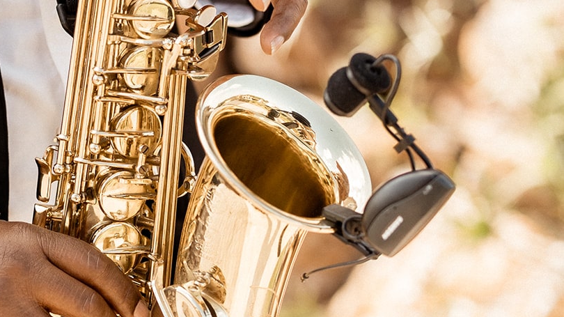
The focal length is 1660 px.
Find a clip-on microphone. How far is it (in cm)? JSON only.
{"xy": [400, 191], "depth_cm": 100.6}
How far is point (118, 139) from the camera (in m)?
1.126
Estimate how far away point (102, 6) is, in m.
1.104
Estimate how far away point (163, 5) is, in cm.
110.6
